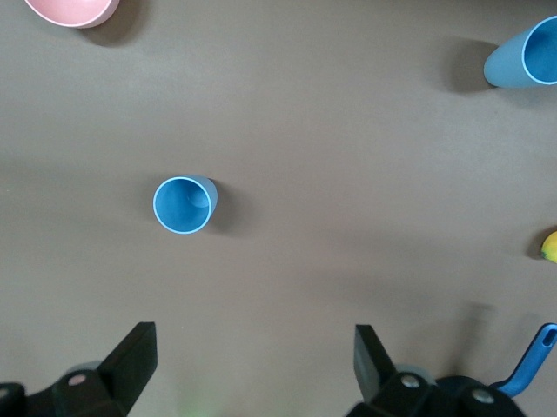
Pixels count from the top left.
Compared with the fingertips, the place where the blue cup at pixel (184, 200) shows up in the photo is higher.
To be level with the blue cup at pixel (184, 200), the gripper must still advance 377mm.
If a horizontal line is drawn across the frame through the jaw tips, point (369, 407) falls below it.
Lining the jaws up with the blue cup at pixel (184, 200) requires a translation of 137mm left and 32mm up.
